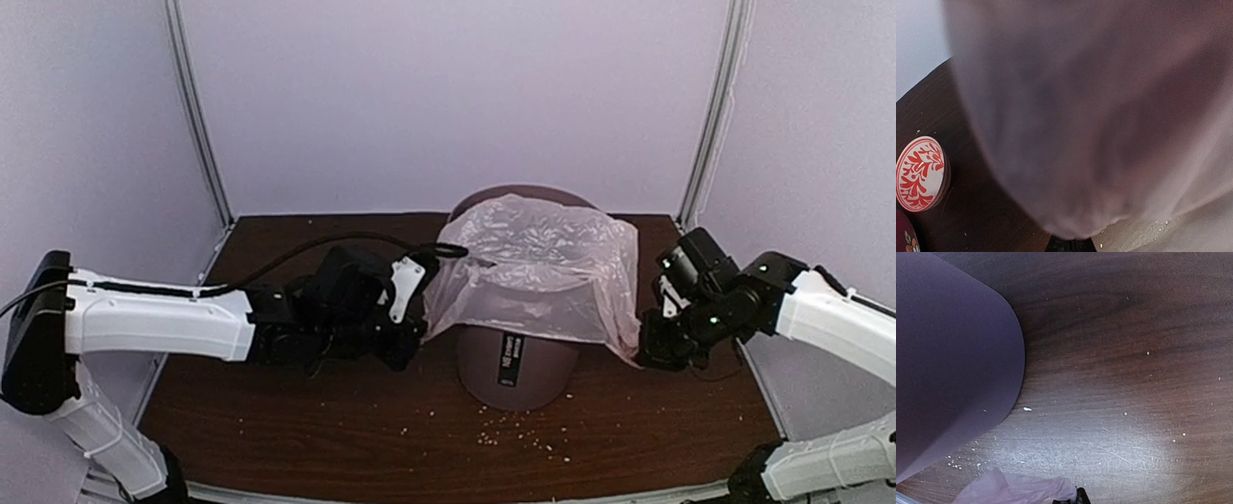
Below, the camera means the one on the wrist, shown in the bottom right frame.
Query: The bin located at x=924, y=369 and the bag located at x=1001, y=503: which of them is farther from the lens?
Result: the bag
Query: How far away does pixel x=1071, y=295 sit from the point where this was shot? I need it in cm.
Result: approximately 20.5 centimetres
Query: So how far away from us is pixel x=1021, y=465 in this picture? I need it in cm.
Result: approximately 23.4 centimetres
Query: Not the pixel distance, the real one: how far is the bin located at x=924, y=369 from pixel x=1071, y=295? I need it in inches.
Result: approximately 6.1 inches
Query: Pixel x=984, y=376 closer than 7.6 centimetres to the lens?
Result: no
